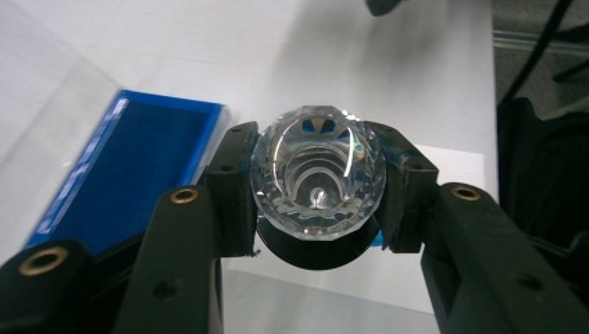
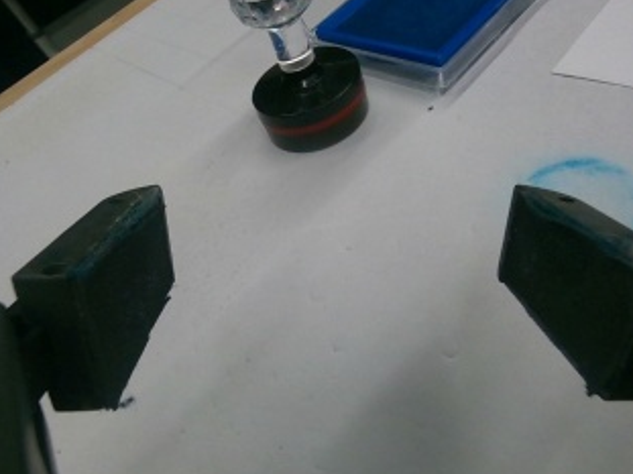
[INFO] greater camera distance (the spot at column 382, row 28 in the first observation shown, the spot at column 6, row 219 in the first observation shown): The spot at column 382, row 28 in the first observation shown.
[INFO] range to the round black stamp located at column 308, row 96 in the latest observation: 19.4 cm.
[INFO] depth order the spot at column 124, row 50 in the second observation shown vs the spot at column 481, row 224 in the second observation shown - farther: The spot at column 124, row 50 in the second observation shown.
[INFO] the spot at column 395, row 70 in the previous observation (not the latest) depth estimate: 23.7 cm.
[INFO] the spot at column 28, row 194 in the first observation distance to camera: 21.2 cm.
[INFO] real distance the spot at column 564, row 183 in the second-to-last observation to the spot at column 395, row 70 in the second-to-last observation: 15.1 cm.
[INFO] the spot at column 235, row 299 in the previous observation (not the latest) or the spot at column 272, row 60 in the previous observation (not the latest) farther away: The spot at column 272, row 60 in the previous observation (not the latest).
